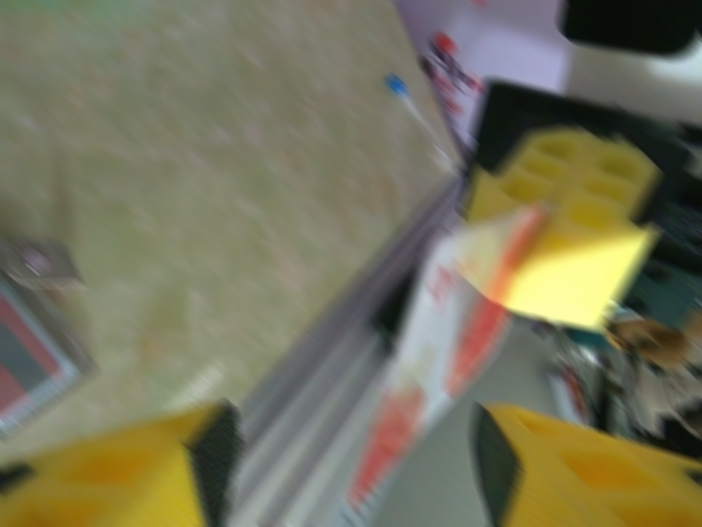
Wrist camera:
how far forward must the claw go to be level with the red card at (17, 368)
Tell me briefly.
3.2 inches from the fingertips.

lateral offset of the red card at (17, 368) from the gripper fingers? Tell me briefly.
From here, 6.3 inches left.

